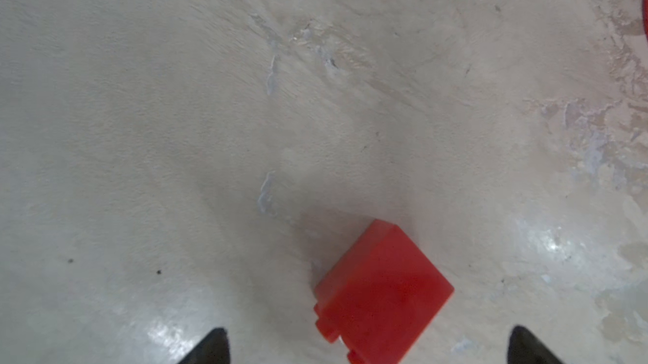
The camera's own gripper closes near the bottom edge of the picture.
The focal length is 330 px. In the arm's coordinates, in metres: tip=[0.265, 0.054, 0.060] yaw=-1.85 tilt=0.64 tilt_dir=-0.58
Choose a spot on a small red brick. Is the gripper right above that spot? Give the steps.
Small red brick: pixel (383, 298)
Going straight down, the gripper lands at: (353, 320)
Gap right in the image ≈ 0.011 m
Gap up in the image ≈ 0.005 m
Image right, in the arm's axes = (cos(yaw), sin(yaw)) = (cos(-1.85), sin(-1.85)) = (-0.276, -0.961)
Image up, in the arm's axes = (-sin(yaw), cos(yaw)) = (0.961, -0.276)
Move = gap right × image right + gap up × image up = 0.011 × (-0.276, -0.961) + 0.005 × (0.961, -0.276) = (0.002, -0.012) m
Goal = tip + move = (0.265, 0.054) + (0.002, -0.012) = (0.267, 0.042) m
Distance to move = √(0.002² + (-0.012)²) = 0.012 m
Lined up (within 0.02 m)? 0.012 < 0.02, so yes
